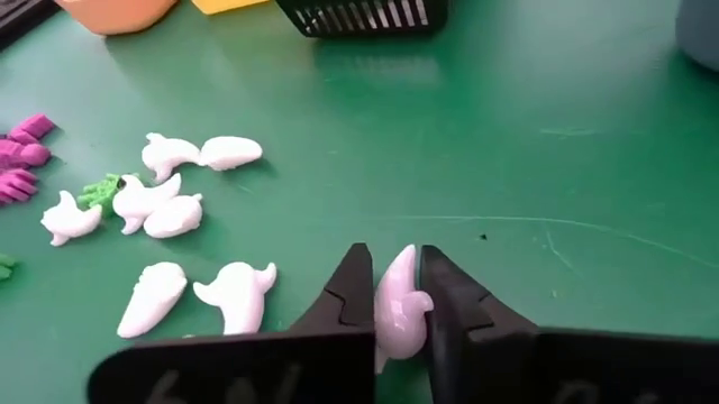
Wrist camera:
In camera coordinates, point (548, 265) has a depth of 11.1 cm.
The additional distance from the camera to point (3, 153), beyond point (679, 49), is 9.2 cm.
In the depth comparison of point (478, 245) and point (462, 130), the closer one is point (478, 245).
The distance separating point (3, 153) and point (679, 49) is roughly 35.7 cm.
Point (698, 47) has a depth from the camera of 11.9 cm.
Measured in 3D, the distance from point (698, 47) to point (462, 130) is 7.9 cm.
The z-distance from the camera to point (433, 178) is 14.3 cm.
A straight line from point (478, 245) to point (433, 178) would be 3.3 cm long.
